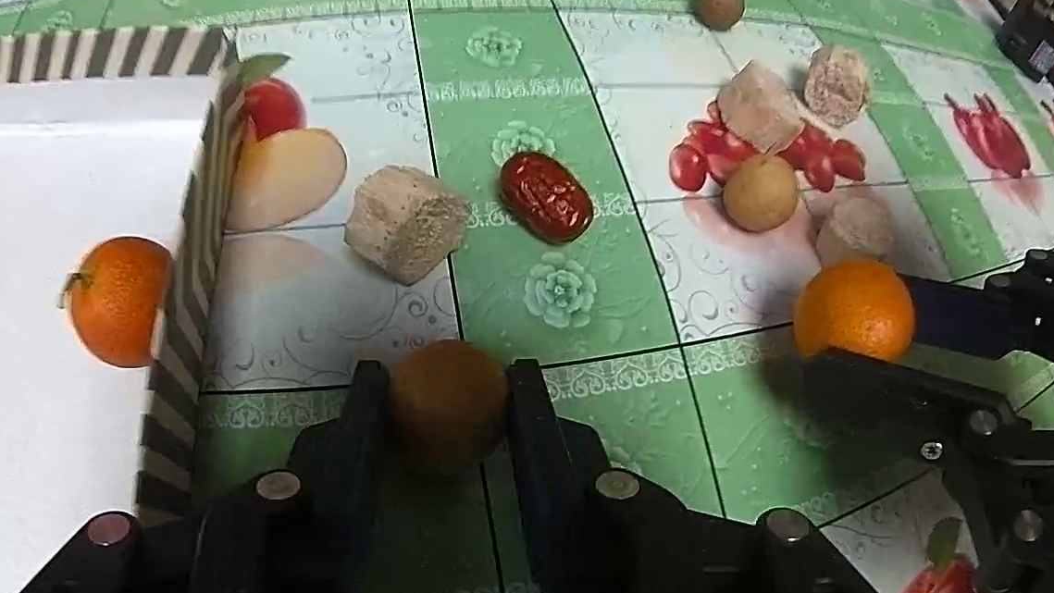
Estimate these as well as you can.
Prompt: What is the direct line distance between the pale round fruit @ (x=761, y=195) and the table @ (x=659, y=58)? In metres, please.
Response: ~0.078 metres

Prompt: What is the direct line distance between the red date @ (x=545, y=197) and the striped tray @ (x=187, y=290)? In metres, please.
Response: ~0.092 metres

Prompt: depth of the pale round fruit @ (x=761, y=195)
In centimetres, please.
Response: ~15.0 centimetres

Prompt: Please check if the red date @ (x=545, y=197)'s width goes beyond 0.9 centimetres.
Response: Yes

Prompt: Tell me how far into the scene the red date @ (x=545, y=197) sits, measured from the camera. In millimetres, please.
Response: ~149 millimetres

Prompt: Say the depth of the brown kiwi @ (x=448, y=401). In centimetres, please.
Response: ~10.6 centimetres

